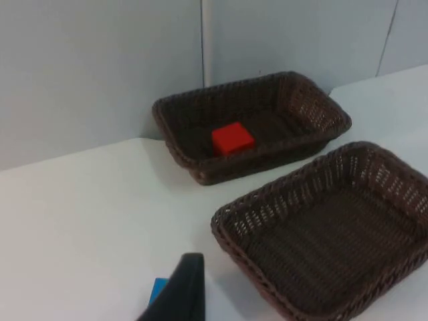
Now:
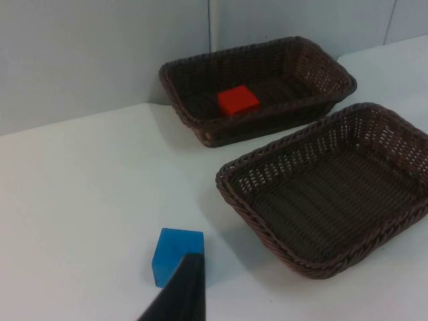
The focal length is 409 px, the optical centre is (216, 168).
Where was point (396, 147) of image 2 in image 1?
[392, 186]
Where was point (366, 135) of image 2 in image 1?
[362, 173]
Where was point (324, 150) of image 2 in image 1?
[320, 189]
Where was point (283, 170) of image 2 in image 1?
[279, 211]
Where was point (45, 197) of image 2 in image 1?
[34, 241]
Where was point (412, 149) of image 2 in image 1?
[409, 189]
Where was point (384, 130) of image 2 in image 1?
[380, 169]
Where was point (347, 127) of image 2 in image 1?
[342, 166]
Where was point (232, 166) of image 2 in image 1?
[227, 209]
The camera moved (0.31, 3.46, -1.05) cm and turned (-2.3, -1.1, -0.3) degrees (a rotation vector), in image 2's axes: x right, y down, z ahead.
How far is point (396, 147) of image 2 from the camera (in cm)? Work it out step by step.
In image 1: (392, 186)
Lens distortion: small
Corrected for the turn = (392, 186) rotated by (2.3, 1.1, 0.3) degrees = (401, 171)
Shift in y = 171 − 147 = 24 px
Pixels from centre = 171 − 168 = 3 px
Depth = (focal length × move down − pixels from centre × move ahead) / shift = (409 × 3.46 − 3 × (-1.05)) / 24 = (1415.14 − (-3.15)) / 24 = 1418.29 / 24 = 59.1 cm
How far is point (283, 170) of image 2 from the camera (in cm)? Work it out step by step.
In image 1: (279, 211)
Lens distortion: small
Corrected for the turn = (279, 211) rotated by (2.3, 1.1, 0.3) degrees = (287, 195)
Shift in y = 195 − 170 = 25 px
Pixels from centre = 195 − 168 = 27 px
Depth = (focal length × move down − pixels from centre × move ahead) / shift = (409 × 3.46 − 27 × (-1.05)) / 25 = (1415.14 − (-28.35)) / 25 = 1443.49 / 25 = 57.7 cm
